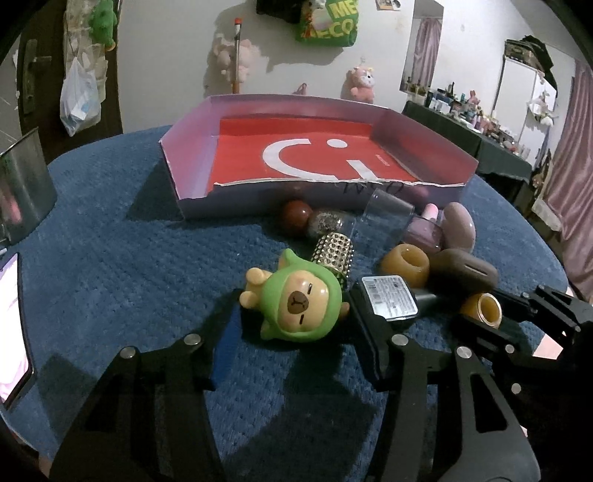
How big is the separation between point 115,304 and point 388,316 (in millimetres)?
159

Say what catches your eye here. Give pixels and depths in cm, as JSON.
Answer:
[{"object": "blue cloth", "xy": [111, 260], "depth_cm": 13.0}]

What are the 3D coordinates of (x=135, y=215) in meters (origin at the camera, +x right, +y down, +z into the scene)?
(-0.141, -0.019, 0.169)

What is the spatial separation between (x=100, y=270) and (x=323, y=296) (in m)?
0.156

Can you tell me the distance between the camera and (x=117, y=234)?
149 millimetres

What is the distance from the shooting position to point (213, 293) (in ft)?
0.413

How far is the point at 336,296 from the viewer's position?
99 mm

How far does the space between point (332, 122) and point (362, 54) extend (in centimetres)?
116.9

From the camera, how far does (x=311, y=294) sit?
9.5 centimetres

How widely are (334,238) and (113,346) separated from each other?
0.489 feet

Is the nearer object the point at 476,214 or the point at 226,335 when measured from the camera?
the point at 226,335

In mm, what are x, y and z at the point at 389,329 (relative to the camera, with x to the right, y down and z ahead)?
(38, 37, 81)

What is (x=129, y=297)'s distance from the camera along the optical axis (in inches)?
4.43

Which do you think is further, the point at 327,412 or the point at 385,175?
the point at 385,175

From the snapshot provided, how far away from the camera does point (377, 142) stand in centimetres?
36.4

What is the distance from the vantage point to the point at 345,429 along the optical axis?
0.077m

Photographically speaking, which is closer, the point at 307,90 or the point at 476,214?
the point at 476,214

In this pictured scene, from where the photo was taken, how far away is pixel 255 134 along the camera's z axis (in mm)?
326
